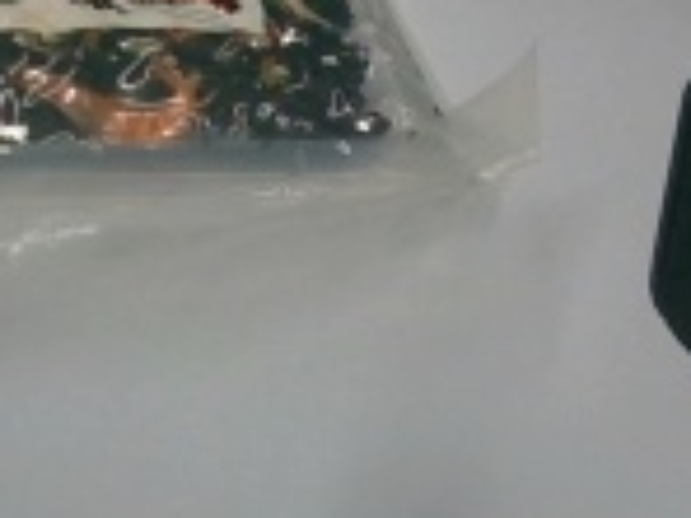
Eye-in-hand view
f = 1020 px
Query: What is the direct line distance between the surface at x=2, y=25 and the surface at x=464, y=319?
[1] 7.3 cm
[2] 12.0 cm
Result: 2
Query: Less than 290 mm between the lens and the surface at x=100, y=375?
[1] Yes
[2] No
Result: 1
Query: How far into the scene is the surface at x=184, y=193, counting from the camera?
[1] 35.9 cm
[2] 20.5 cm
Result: 2
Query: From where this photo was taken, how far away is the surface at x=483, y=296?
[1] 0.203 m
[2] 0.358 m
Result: 1
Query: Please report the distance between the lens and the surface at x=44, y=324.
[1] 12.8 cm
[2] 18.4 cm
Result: 2
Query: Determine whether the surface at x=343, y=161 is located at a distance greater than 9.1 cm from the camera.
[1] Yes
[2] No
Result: 1
